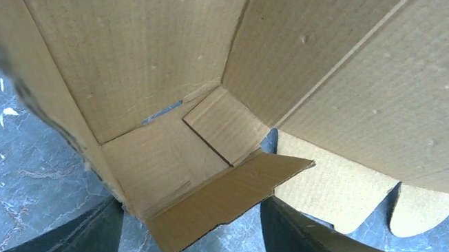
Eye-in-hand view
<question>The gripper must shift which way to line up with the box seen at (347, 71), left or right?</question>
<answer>Right</answer>
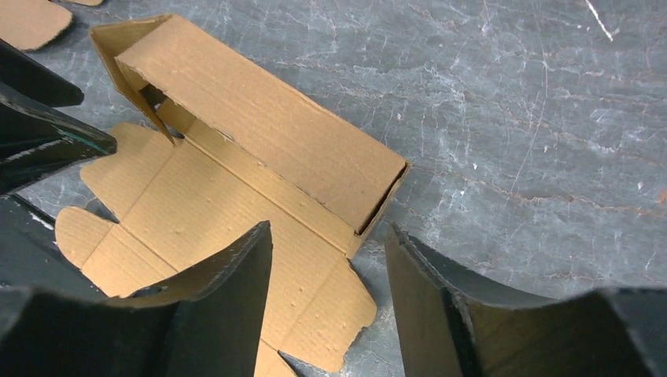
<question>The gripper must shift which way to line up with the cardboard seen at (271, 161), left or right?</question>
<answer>Left</answer>
